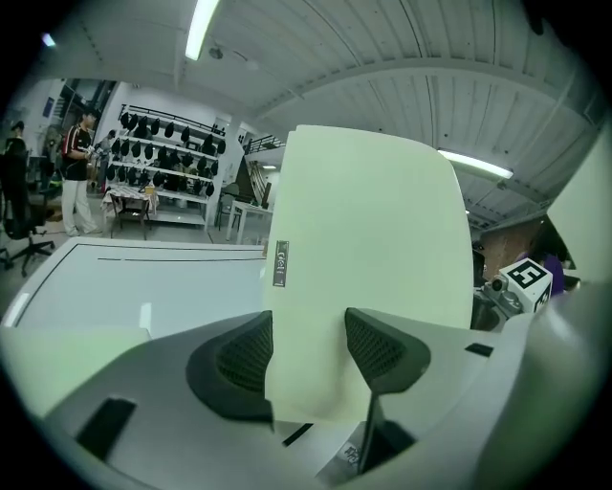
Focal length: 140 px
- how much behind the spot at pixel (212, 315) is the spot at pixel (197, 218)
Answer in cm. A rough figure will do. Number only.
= 238
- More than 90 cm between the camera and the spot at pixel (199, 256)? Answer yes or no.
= no
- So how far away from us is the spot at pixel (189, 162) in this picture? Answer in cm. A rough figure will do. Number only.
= 194
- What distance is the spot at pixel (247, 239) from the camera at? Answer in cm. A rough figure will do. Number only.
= 297
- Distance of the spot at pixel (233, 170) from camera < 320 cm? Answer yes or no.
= no
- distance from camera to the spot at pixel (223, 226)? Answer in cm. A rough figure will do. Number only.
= 323
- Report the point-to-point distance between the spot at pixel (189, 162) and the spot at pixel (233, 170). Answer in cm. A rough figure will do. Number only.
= 287
